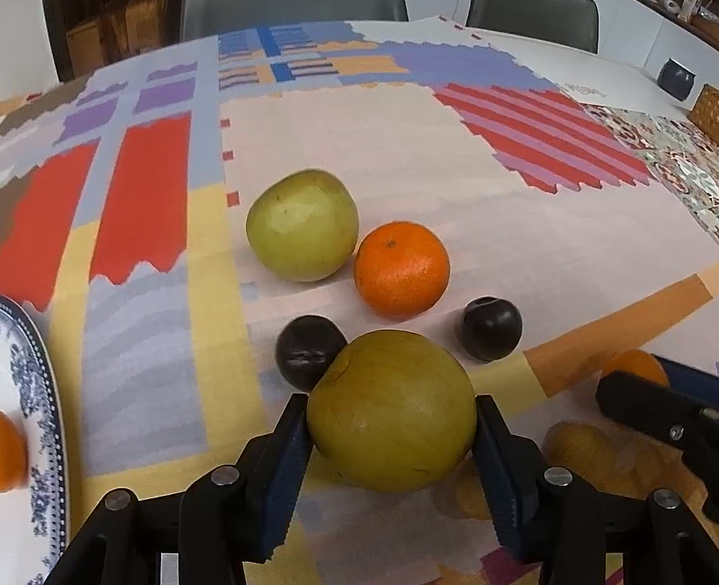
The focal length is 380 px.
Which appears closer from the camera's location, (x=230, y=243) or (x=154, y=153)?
(x=230, y=243)

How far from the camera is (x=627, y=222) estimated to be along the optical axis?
0.235m

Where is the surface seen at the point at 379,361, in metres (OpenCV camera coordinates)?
(0.005, 0.018, 0.101)

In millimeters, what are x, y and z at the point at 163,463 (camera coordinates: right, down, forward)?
(-78, 65, 125)

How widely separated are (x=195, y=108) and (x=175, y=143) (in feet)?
0.194

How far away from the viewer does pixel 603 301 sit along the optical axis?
7.35 inches

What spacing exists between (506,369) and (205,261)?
154 millimetres

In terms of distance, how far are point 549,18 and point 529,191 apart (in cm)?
79.2

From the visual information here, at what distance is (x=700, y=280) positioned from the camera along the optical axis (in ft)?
0.684

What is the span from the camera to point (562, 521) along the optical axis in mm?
57

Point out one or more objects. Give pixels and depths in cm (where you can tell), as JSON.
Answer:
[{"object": "patchwork cloth", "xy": [332, 131], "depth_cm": 26.4}, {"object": "dark bowl", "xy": [675, 77], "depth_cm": 55.9}, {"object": "blue-rimmed white plate", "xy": [43, 374]}, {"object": "large yellow-green pear", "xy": [391, 417], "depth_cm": 9.2}, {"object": "green pear", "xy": [302, 224], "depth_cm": 14.9}]

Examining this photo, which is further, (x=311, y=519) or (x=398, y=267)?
(x=398, y=267)

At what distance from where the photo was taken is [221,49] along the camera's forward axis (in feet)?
1.273

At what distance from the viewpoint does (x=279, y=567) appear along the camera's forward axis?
0.107 m

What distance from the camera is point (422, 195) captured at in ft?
0.739

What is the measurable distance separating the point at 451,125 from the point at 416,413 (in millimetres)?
261

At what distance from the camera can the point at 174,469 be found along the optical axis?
0.124 m

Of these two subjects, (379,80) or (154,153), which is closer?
(154,153)
